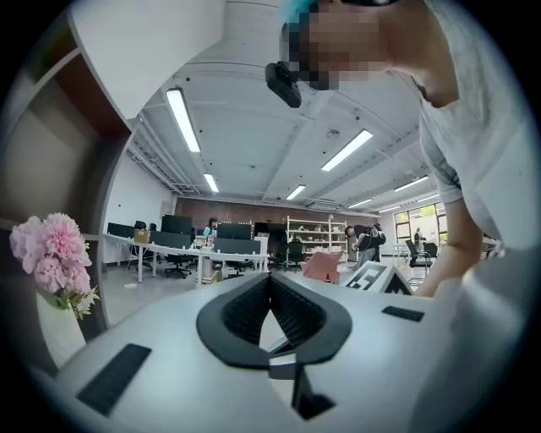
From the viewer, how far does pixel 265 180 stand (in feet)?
13.288

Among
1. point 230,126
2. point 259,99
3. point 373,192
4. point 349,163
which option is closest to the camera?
point 259,99

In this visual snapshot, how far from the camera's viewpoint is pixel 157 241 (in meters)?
1.857

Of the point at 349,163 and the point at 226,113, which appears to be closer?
the point at 226,113

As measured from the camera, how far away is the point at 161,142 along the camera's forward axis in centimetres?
204.2

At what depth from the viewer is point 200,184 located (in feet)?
14.197

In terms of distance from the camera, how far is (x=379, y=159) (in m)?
2.309

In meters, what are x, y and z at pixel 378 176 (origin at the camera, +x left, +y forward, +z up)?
(-3.365, 3.108, 1.163)

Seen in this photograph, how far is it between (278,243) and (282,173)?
2.621 m

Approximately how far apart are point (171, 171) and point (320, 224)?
19.101 ft

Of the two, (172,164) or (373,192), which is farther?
(373,192)

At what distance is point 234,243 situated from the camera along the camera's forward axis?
7.157 ft

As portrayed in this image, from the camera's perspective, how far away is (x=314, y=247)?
4.932 meters

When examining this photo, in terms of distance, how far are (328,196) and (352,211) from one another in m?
1.535

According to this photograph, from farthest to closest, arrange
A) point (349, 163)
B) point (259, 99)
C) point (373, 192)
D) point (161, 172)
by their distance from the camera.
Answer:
point (373, 192), point (161, 172), point (349, 163), point (259, 99)

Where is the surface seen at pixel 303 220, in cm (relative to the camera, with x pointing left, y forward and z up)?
(-146.4, 515.3, -25.4)

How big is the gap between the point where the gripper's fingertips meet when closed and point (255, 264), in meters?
3.750

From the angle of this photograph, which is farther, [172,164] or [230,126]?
[172,164]

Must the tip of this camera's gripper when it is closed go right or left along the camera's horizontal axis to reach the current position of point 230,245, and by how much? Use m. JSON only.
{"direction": "left", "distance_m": 0.682}

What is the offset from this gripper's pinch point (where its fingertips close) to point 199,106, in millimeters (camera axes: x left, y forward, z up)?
(1106, 1398, 1753)

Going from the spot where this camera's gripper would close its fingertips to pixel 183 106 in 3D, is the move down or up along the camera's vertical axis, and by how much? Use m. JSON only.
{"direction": "up", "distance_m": 1.376}

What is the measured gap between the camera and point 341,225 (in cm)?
509.0

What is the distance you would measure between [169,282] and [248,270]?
213.5cm

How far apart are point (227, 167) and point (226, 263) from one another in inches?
111.17

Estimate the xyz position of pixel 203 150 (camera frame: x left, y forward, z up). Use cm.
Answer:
(150.6, 257.6, 148.3)

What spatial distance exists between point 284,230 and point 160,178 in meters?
4.840

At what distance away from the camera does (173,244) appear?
193.8 centimetres
